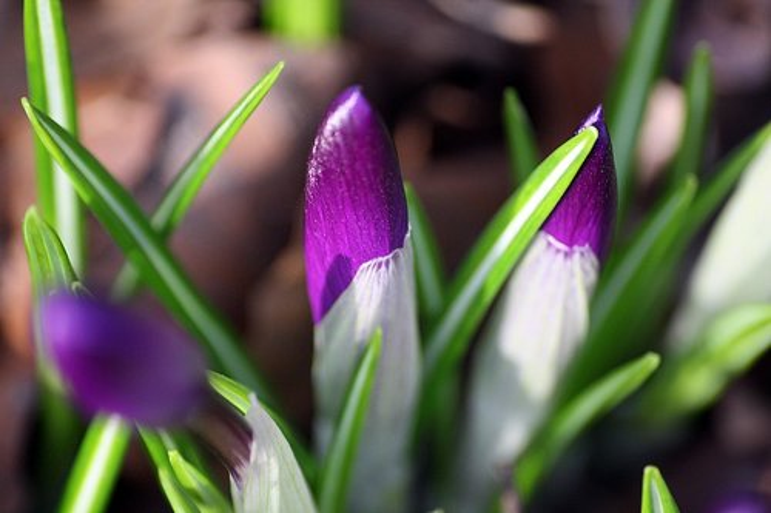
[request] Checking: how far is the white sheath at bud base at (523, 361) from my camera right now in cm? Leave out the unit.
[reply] 21.7
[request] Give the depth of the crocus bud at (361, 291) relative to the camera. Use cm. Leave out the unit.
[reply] 19.5
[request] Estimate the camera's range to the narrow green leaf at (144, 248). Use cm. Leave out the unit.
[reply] 20.5
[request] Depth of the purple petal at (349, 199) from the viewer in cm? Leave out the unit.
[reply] 18.4
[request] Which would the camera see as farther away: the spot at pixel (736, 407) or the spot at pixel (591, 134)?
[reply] spot at pixel (736, 407)
